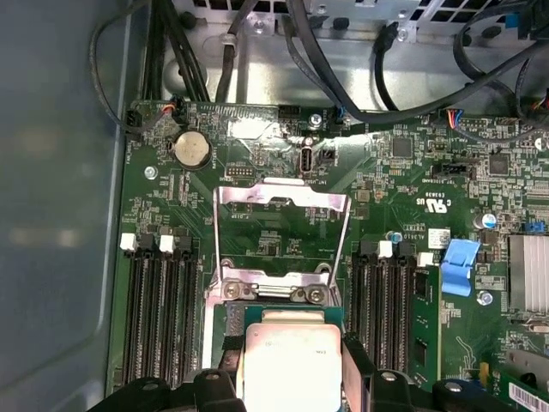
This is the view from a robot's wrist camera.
(1) Write the position of the blue connector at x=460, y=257 relative to the camera as x, y, z, in inches, using the axes x right, y down, z forward.
Solution: [4.1, 1.0, 7.5]
